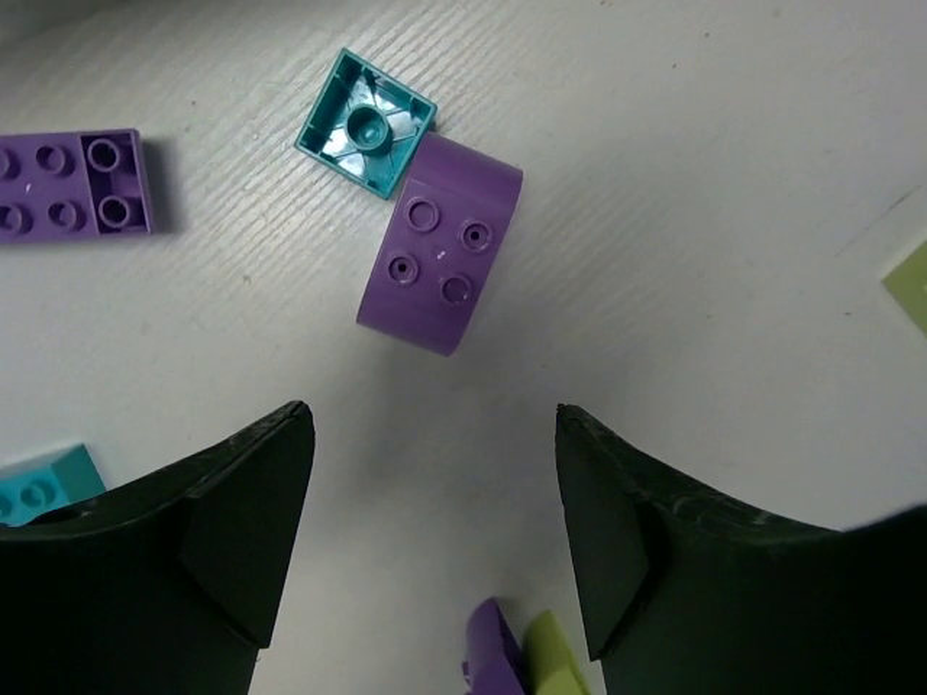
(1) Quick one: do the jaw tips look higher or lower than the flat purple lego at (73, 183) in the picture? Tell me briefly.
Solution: The jaw tips are lower in the picture.
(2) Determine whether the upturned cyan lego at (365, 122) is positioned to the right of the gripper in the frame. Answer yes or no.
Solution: No
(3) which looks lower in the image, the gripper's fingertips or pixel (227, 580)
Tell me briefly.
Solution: Pixel (227, 580) is lower in the image.
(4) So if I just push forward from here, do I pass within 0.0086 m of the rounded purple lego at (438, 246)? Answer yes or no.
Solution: No
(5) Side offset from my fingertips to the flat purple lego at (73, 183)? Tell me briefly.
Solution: Probably 0.110 m to the left.
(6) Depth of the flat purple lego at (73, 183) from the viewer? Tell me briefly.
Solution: Approximately 0.170 m.
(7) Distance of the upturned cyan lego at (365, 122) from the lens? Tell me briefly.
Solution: Roughly 0.173 m from the viewpoint.
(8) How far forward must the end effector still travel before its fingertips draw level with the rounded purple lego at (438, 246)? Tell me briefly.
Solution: Something like 0.043 m.
